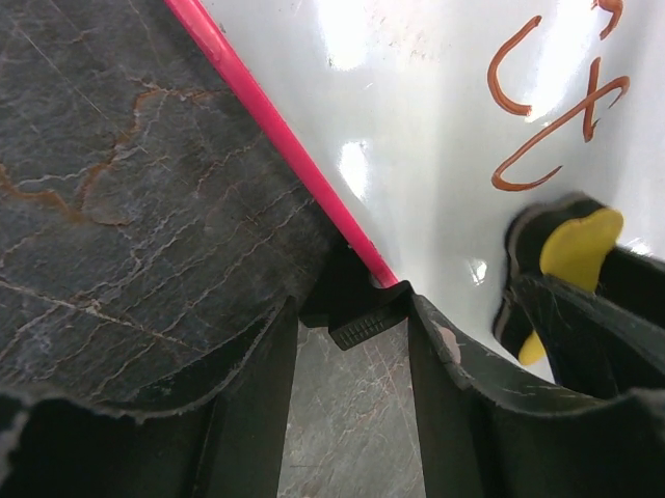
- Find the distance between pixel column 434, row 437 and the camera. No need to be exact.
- 10 cm
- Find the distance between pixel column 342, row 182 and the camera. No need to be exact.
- 13 cm
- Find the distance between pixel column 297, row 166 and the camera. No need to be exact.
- 12 cm
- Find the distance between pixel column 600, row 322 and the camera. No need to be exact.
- 14 cm
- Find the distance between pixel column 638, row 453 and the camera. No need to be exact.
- 3 cm
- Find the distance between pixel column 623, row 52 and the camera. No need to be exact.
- 13 cm
